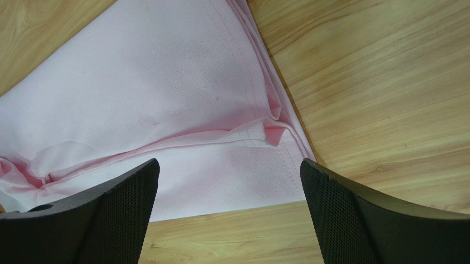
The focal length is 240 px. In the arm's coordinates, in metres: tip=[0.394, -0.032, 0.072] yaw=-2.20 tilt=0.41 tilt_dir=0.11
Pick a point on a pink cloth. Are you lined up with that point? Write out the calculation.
Pink cloth: pixel (157, 88)
Spot straight below the gripper: (250, 116)
Offset right in the picture ≈ -0.084 m
Offset up in the picture ≈ 0.015 m
Picture right, in the arm's axes = (cos(yaw), sin(yaw)) = (cos(-2.20), sin(-2.20)) = (-0.589, -0.808)
Picture up, in the arm's axes = (-sin(yaw), cos(yaw)) = (0.808, -0.589)
Move = offset right × picture right + offset up × picture up = -0.084 × (-0.589, -0.808) + 0.015 × (0.808, -0.589) = (0.062, 0.059) m
Target = tip + move = (0.394, -0.032) + (0.062, 0.059) = (0.456, 0.027) m
Distance to move = √(0.062² + 0.059²) = 0.086 m
Lined up (within 0.02 m)? 0.086 ≥ 0.02, so no
